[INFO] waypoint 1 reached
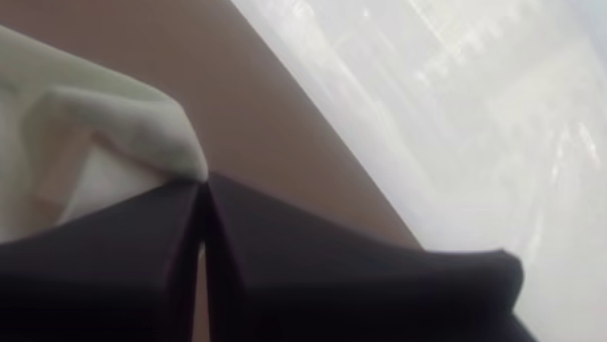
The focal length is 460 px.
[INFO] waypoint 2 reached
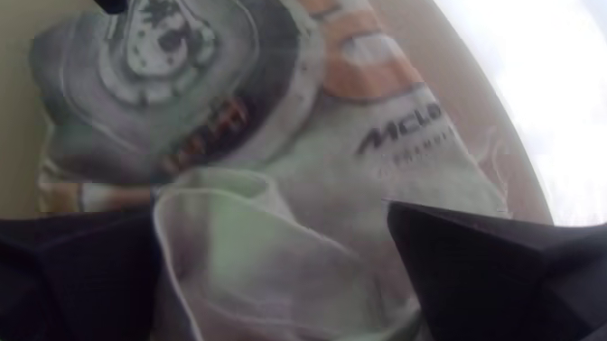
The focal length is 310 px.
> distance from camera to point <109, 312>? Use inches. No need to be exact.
approximately 2 inches
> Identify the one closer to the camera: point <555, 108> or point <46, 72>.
point <46, 72>
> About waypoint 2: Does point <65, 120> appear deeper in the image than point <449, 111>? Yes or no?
no
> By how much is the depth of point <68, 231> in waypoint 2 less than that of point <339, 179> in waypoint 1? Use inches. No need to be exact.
10 inches
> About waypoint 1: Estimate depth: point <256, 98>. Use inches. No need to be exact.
approximately 12 inches
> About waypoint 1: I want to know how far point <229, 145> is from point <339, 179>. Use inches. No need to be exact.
approximately 3 inches
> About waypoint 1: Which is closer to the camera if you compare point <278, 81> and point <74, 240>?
point <74, 240>
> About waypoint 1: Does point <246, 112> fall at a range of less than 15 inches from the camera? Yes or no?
yes
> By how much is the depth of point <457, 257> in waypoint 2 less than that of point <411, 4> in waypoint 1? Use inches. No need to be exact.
14 inches
